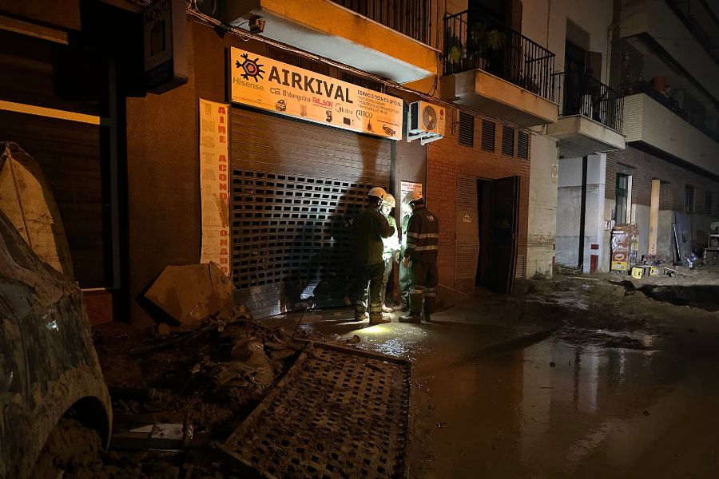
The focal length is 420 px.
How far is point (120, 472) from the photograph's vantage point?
228 cm

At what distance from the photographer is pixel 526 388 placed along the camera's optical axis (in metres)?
4.61

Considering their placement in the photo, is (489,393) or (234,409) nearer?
(234,409)

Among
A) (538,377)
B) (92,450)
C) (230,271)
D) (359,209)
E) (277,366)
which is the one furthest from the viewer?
(359,209)

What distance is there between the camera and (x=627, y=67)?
629 inches

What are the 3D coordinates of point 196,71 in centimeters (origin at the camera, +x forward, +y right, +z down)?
(563, -221, -228)

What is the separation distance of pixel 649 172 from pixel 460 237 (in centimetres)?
1327

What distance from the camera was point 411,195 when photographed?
763 cm

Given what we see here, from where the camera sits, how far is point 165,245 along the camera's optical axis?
5.42 meters

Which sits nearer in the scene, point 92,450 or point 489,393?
point 92,450

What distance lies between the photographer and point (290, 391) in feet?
12.0

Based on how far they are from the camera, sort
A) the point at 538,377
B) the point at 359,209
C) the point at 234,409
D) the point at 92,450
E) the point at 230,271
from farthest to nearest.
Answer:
1. the point at 359,209
2. the point at 230,271
3. the point at 538,377
4. the point at 234,409
5. the point at 92,450

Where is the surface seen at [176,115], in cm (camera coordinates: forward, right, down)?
(542, -239, -162)

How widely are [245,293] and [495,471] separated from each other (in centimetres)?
442

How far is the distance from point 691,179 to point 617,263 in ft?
40.8

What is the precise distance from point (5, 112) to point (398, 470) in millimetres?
5250

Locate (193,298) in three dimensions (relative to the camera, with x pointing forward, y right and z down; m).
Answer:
(5.45, -2.17, 0.78)

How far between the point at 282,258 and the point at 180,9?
3.75m

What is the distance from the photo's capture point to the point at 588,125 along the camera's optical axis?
39.2 ft

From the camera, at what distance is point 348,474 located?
270 centimetres

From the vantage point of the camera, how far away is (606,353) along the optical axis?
5.92 metres

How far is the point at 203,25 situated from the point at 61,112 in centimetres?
214
